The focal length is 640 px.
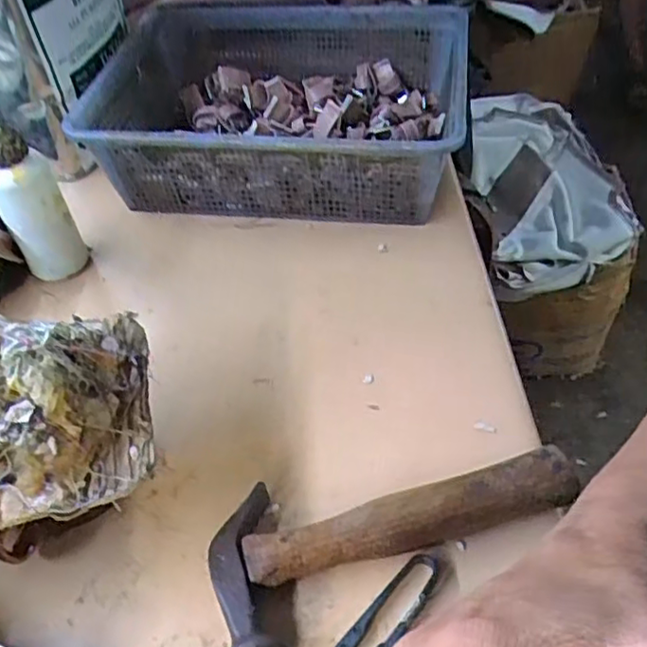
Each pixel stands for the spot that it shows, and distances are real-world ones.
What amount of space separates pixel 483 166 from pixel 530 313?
0.30 m

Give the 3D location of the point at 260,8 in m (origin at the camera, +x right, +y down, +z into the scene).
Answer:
(-0.060, -0.296, 0.609)

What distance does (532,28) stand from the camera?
1.70m

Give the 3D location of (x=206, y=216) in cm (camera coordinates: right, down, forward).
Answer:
(-10.1, -9.2, 55.1)

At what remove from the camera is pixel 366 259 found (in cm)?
49.9

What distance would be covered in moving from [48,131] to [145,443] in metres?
0.38

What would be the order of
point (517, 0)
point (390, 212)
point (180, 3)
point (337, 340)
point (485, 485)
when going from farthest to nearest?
point (517, 0)
point (180, 3)
point (390, 212)
point (337, 340)
point (485, 485)

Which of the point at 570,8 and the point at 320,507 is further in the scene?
the point at 570,8

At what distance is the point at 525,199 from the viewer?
1.12 m

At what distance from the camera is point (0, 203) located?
0.46m

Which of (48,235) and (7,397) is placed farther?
(48,235)

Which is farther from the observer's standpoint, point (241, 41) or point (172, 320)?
point (241, 41)

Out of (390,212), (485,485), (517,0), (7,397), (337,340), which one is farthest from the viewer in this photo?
(517,0)

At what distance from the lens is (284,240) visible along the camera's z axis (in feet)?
1.71

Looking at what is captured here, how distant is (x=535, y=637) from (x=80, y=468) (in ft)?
0.77

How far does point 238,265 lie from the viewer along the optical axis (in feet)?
1.67

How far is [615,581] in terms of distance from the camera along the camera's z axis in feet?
0.49

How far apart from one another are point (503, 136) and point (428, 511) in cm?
99.8

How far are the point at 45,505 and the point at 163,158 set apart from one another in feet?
0.99

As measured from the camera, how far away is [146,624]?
0.33 metres

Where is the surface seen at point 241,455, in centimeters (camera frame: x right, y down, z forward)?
(-5.1, 8.2, 39.3)

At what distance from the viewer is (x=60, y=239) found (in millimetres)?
486

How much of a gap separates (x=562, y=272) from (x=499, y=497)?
74.1 cm
